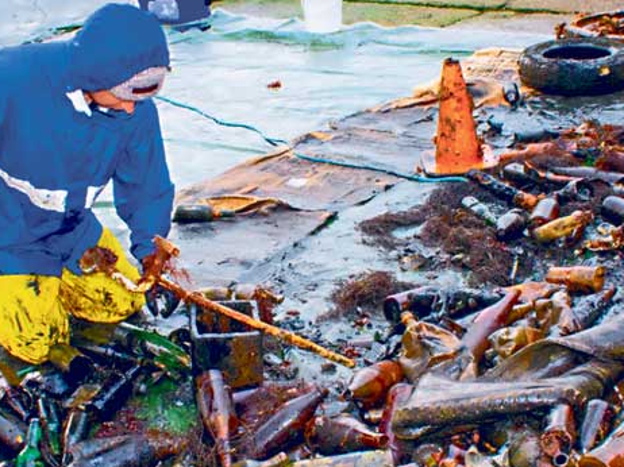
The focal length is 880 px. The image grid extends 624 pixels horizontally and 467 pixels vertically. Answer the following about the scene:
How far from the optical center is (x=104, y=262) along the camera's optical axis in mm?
4663

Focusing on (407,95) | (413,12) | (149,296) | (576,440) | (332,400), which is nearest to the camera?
(576,440)

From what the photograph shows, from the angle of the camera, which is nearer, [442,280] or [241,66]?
[442,280]

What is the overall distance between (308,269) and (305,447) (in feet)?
5.93

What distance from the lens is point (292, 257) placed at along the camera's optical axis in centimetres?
540

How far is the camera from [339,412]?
376 cm

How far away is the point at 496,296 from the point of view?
459 cm

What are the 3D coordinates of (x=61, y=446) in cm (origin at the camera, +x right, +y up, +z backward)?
(-109, -93, -374)

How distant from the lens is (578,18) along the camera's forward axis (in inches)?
354

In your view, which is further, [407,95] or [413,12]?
[413,12]

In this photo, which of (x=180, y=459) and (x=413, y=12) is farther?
(x=413, y=12)

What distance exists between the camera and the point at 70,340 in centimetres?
463

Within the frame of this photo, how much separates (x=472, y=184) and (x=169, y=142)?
8.47 feet

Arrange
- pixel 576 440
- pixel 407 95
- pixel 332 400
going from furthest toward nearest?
pixel 407 95 > pixel 332 400 > pixel 576 440

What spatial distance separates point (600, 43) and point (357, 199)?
10.3 ft

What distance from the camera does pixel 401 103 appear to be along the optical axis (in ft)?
25.5

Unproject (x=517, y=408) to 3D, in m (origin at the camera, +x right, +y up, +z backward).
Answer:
(0.74, -0.63, -3.25)

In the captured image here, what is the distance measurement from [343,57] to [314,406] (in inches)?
235

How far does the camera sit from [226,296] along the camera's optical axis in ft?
14.6

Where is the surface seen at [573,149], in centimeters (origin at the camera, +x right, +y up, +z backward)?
(181, 58, -634)

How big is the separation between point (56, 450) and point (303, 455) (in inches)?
43.3

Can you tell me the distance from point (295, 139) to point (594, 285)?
313cm

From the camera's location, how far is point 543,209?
5.48 meters
